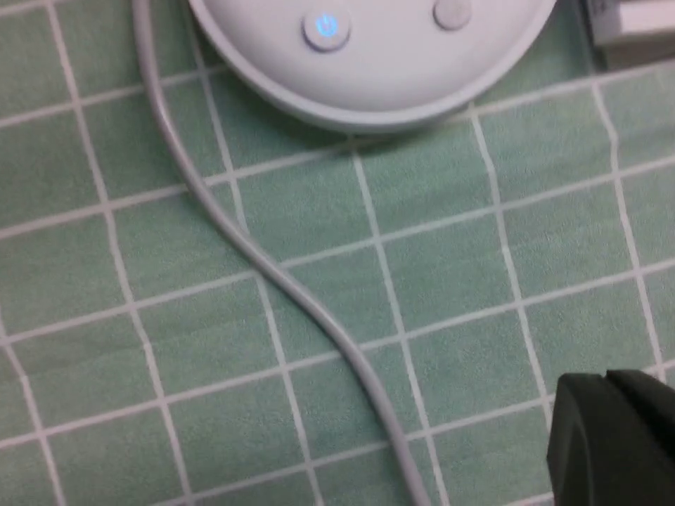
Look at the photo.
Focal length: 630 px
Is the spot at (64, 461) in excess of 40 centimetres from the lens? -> no
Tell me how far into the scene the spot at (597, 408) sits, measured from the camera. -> 9.9 centimetres
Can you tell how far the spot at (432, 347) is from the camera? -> 25.1 centimetres
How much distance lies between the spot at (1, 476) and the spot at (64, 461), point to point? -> 2.5 centimetres
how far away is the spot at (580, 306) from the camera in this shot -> 25.1 centimetres
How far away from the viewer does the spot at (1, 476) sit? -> 25.3 centimetres
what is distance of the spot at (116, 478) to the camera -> 25.2 centimetres
